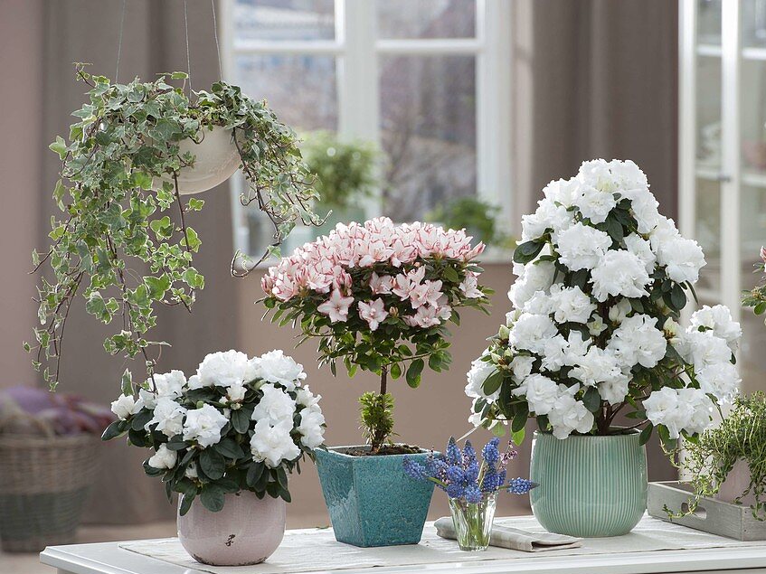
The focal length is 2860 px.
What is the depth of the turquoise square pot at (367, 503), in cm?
428.1
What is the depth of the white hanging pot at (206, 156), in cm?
431.4
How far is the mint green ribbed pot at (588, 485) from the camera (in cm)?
435.9
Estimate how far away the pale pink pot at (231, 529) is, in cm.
412.7
